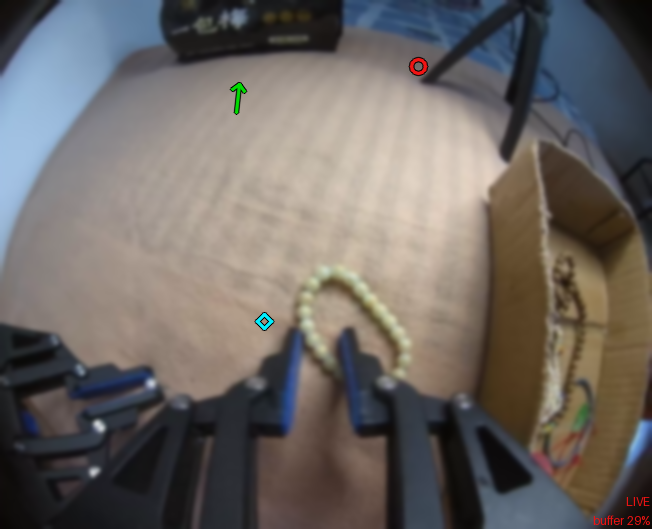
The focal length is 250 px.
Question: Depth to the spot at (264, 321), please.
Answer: 5 inches

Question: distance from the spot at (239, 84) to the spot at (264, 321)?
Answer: 9 inches

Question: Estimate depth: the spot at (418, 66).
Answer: 8 inches

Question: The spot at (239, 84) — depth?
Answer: 8 inches

